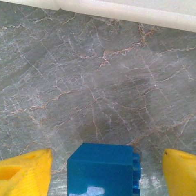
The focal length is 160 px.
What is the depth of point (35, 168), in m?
0.073
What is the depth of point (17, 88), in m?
0.131
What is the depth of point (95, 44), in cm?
12.1
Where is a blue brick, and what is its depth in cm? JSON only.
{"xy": [101, 169], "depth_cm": 9.1}
